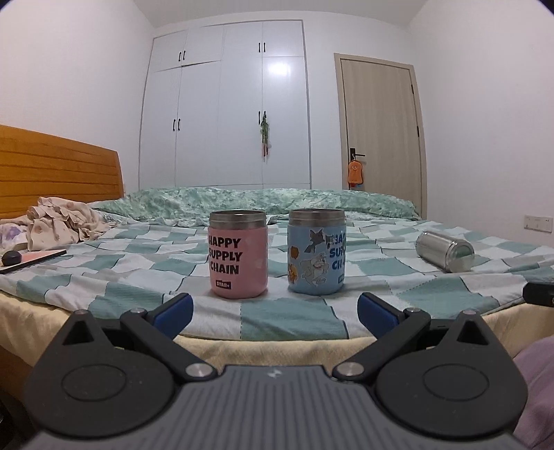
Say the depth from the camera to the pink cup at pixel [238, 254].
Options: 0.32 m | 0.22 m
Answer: 0.32 m
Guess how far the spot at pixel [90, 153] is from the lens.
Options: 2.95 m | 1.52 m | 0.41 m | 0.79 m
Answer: 1.52 m
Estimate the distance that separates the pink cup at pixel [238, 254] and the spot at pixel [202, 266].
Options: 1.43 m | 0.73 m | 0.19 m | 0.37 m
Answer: 0.19 m
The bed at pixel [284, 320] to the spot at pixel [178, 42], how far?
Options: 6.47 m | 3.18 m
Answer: 3.18 m
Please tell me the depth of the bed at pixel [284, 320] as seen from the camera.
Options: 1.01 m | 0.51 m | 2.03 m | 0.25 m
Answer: 0.25 m
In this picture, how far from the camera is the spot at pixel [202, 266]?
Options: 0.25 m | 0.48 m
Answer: 0.48 m
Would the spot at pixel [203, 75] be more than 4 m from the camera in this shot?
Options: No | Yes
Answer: No
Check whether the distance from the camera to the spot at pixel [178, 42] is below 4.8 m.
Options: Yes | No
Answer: Yes
